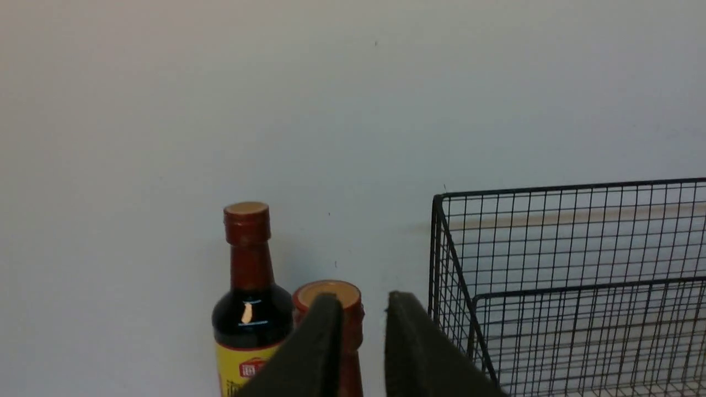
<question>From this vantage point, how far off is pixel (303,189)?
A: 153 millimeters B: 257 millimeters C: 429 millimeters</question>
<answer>C</answer>
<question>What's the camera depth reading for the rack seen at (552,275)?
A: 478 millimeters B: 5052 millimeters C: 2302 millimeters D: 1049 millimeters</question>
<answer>A</answer>
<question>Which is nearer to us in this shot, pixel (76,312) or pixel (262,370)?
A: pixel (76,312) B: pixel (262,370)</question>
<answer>B</answer>
